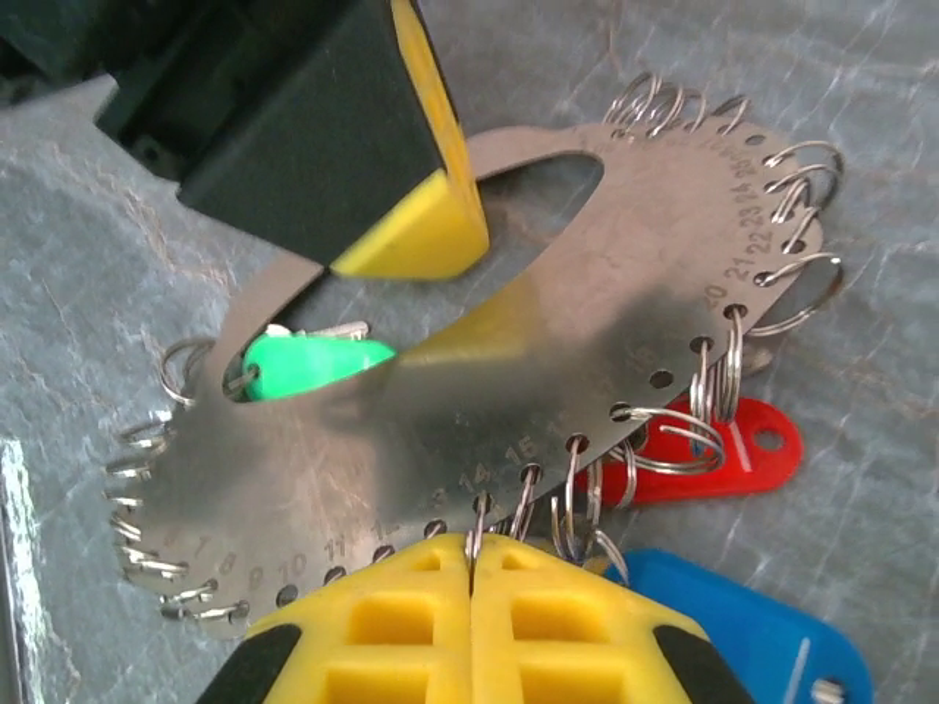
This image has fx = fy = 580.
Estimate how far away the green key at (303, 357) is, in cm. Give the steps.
Physical span ≈ 3.9 cm
Edges: (242, 368), (384, 344)
Apparent span = √((384 - 242)² + (368 - 344)²) = 144 px
Depth = focal length · physical span / apparent span = 580 · 3.9 / 144 = 15.7 cm
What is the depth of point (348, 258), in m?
0.129
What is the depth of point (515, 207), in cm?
16.6
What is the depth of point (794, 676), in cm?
9.8
